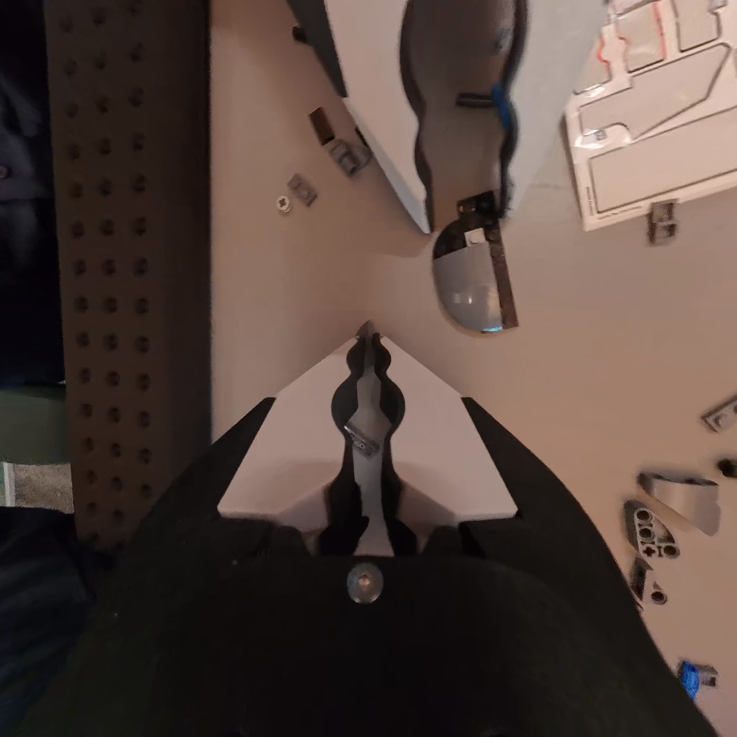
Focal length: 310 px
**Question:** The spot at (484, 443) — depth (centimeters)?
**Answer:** Its depth is about 7.9 cm.

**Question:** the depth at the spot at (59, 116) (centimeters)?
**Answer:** The spot at (59, 116) sits about 17.6 cm away.

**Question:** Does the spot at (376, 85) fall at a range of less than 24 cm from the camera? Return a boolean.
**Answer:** true

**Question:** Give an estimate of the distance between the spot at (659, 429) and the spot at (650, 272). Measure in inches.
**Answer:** Approximately 2.7 in.

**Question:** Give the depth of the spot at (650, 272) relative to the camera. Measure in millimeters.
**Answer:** It's 134 mm away.

